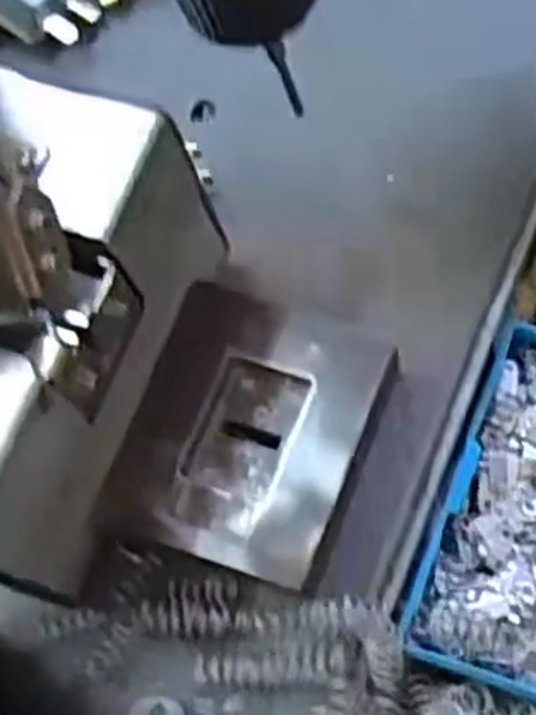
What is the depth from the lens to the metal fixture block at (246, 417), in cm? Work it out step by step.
Edge pixels: (304, 310), (195, 558)
Actual size parallel to the image plane: about 8.3 cm
Apparent size = sqrt((304 - 195)^2 + (558 - 310)^2) = 271 px
Focal length: about 970 px
Depth = focal length * actual size / apparent size = 970 * 8.3 / 271 = 29.7 cm
